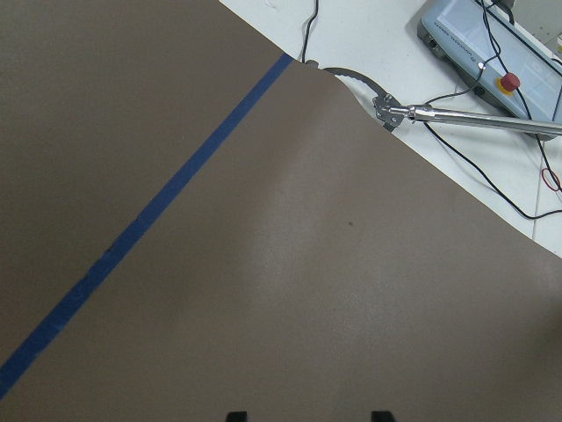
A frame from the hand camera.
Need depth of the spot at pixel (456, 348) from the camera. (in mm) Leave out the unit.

308

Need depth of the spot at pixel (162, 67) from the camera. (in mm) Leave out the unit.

309

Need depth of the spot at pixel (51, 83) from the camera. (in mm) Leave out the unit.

267

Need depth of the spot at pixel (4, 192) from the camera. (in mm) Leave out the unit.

228

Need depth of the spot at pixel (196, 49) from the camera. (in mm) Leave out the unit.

329

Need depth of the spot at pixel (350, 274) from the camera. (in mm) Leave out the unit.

298

